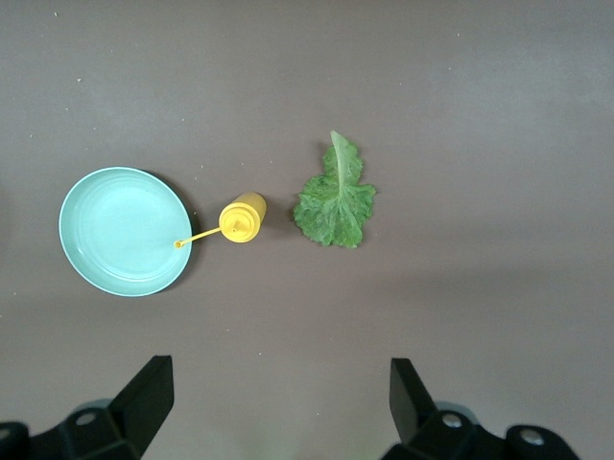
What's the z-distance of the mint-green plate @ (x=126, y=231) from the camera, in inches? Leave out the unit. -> 22.5
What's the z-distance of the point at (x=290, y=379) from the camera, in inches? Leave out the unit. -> 24.8
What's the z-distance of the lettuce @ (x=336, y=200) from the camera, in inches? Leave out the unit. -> 21.5
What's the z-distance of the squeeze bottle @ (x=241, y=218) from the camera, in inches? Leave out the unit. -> 16.5
